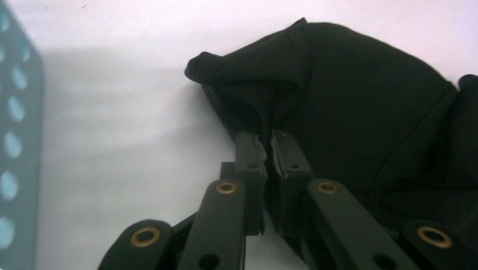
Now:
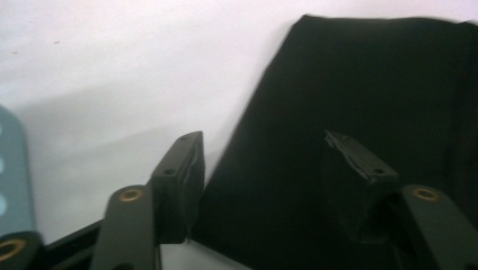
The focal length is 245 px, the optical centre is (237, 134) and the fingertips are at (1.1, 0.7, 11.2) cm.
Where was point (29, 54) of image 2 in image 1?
[59, 11]
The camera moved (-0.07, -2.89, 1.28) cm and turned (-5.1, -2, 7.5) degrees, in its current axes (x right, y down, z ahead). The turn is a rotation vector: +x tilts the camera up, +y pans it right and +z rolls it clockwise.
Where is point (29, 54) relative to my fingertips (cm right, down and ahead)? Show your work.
In image 1: (59, 11)
Lens distortion: small
Corrected for the turn = (59, 11) rotated by (5.1, 2, -7.5) degrees = (48, 11)
Parallax in y = 11 − 54 = -43 px
Pixels from centre = 11 − 134 = -123 px
Depth = (focal length × move down − pixels from centre × move ahead) ÷ parallax = (245 × (-2.89) − (-123) × 1.28) ÷ (-43) = (-708.05 − (-157.44)) ÷ (-43) = -550.61 ÷ (-43) = 12.8 cm
Right of the camera = (x − centre x) × depth ÷ focal length = (29 − 237) × 12.8 ÷ 245 = -10.9 cm
Down from the camera = (y − centre y) × depth ÷ focal length = (54 − 134) × 12.8 ÷ 245 = -4.2 cm
Offset = (right, down, depth) − fingertips = (-10.9, -4.2, 12.8) − (1.1, 0.7, 11.2) = (-12.0, -4.9, 1.6) cm
Between the fingers? no
